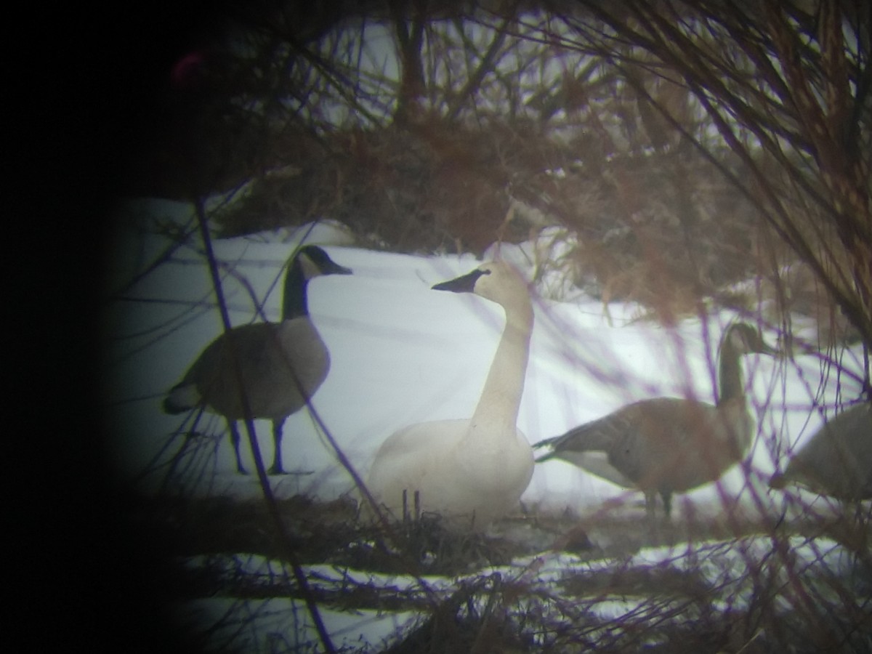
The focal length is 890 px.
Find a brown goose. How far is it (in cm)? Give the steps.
Location: (670, 434)
Edge pixels: (537, 461), (774, 352)
Size in pixels = √((774 - 537)² + (461 - 352)²) = 261 px
Real size ≈ 68.0 cm
Depth = focal length × real size / size in pixels = 890 × 68.0 / 261 = 231.9 cm
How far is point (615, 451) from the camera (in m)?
2.34
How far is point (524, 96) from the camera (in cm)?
249.3
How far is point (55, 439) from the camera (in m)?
2.38
